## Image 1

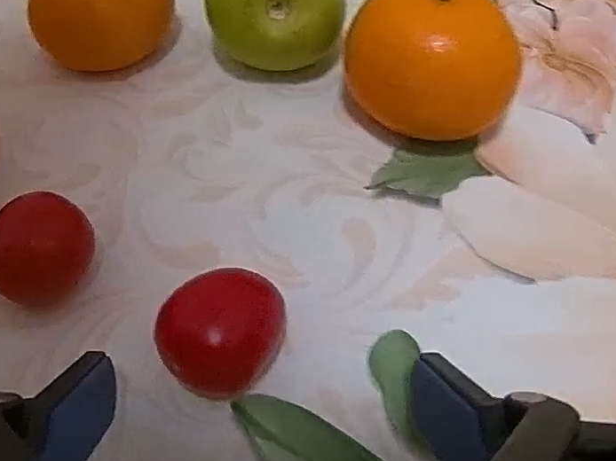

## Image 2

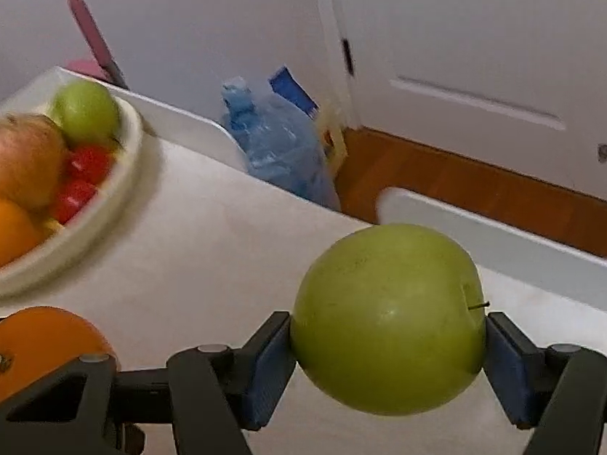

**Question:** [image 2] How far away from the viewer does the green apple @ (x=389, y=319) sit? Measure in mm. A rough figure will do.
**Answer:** 112 millimetres

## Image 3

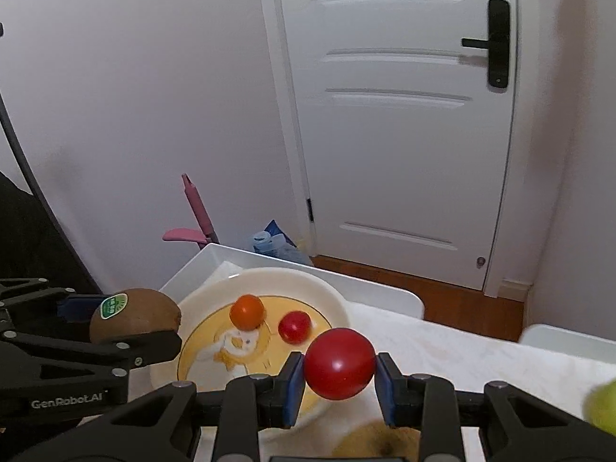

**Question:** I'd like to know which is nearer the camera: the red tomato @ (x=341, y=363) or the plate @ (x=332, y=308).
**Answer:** the red tomato

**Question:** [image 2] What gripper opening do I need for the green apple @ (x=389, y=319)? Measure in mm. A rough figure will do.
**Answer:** 45 millimetres

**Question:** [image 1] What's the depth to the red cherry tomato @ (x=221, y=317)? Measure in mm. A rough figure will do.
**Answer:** 160 millimetres

